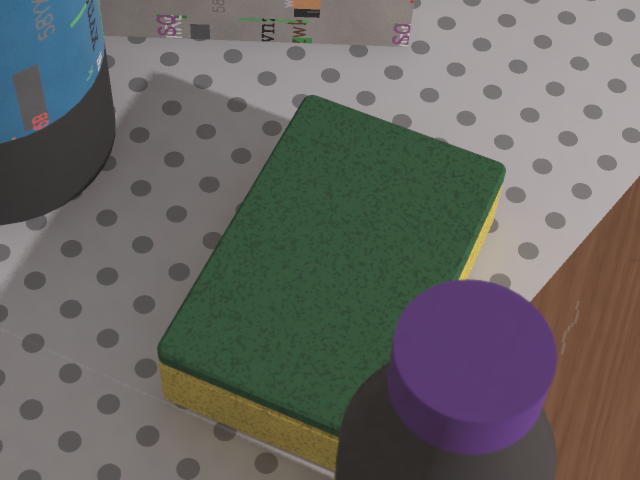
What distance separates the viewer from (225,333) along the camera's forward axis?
1.189 feet

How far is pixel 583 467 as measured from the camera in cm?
37.5

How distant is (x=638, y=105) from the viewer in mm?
453

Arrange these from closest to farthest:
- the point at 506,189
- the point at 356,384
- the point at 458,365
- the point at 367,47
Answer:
the point at 458,365
the point at 356,384
the point at 506,189
the point at 367,47

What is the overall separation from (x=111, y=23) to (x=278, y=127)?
0.231 feet

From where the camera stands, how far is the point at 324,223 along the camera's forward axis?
385mm

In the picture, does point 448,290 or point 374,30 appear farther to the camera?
point 374,30

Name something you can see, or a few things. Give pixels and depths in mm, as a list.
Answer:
- sponge (323, 273): 375 mm

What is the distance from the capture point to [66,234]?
0.413 m

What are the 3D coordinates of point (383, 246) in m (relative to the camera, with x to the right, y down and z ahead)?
(0.018, 0.002, 0.381)

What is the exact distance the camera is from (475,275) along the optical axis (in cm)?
41.0

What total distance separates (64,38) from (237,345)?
99 millimetres

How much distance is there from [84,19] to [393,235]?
10.8 centimetres

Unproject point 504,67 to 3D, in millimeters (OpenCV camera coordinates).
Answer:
(65, -60, 460)

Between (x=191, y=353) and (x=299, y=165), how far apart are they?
0.235 ft

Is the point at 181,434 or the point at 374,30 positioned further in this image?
the point at 374,30

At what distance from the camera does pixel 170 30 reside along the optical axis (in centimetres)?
45.7

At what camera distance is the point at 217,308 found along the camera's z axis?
0.367 m
